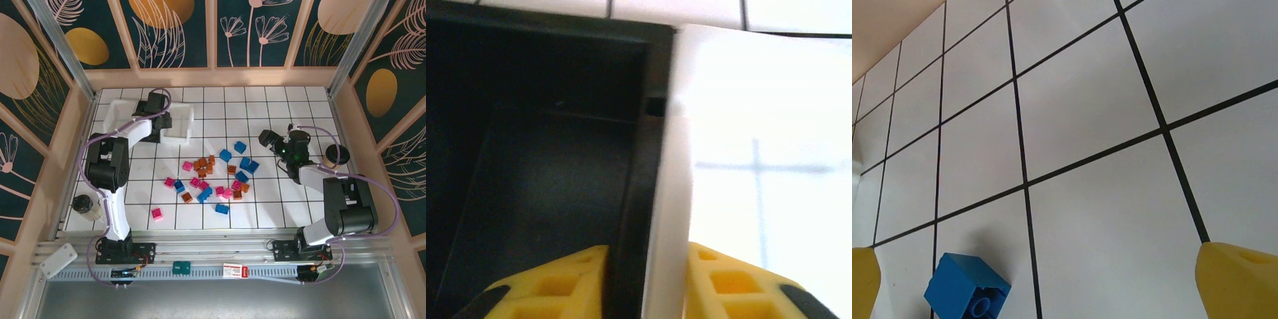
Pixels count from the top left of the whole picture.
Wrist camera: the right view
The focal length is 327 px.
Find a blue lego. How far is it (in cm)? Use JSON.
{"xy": [967, 292], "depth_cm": 19.2}
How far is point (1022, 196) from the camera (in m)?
0.230
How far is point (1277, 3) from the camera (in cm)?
16.8
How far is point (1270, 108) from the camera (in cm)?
15.3
